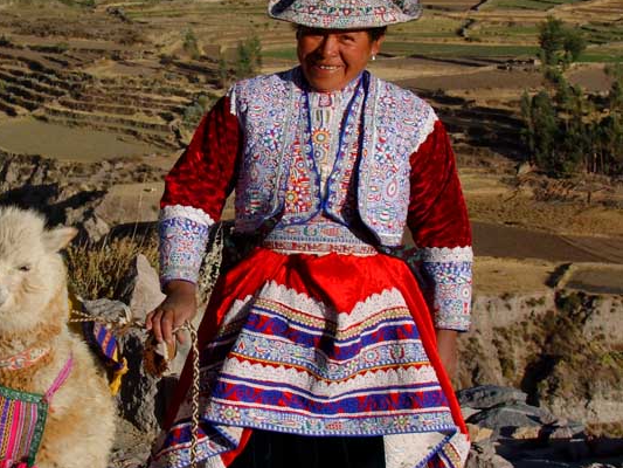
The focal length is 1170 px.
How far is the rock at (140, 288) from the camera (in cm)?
579.7
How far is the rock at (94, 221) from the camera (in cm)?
875.0
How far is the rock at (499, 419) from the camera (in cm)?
566.4
